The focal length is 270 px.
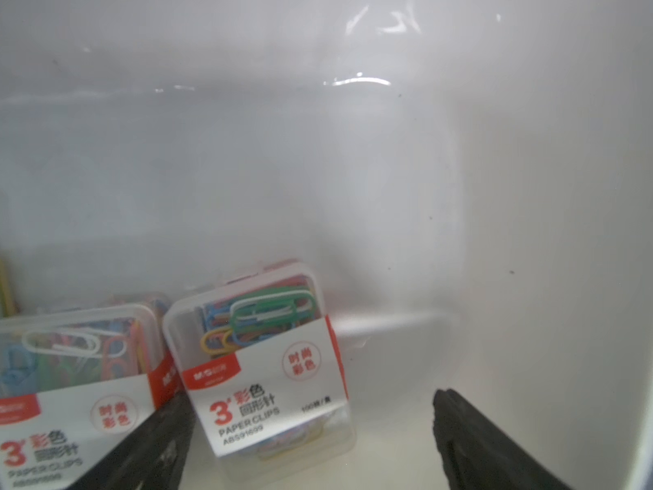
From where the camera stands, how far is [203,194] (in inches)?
3.88

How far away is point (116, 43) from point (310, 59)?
0.063 m

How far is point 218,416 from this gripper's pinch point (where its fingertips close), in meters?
0.032

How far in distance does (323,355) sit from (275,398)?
21 millimetres

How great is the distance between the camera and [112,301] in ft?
0.325

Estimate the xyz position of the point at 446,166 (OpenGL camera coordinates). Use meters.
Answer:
(0.048, 0.029, -0.112)

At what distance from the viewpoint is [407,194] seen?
113mm

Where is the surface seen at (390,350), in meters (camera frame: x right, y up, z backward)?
(0.029, -0.045, -0.125)

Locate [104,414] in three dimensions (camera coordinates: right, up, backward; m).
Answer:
(-0.069, -0.049, -0.081)

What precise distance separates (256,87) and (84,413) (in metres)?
0.111

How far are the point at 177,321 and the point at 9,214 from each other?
6.8 centimetres

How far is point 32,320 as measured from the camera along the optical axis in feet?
0.265

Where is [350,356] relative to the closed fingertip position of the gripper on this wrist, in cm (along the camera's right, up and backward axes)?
(1.5, 0.5, -2.8)

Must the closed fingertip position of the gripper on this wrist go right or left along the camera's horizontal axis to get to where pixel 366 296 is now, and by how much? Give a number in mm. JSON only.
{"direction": "right", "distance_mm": 22}

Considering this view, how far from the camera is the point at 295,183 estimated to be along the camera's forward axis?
104 mm

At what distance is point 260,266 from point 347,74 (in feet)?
0.241

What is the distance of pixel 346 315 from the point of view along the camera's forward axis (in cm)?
11.9

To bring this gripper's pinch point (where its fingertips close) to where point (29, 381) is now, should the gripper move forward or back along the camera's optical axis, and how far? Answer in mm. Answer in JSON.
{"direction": "back", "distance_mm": 18}

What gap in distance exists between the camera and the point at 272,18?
91 millimetres

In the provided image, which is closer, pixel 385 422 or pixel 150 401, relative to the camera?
pixel 150 401

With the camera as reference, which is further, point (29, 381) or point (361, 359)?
point (361, 359)

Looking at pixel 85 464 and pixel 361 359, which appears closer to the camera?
pixel 85 464

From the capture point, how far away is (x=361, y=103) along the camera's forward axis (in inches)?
3.95

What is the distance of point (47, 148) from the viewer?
85mm

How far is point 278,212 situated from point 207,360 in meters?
0.054
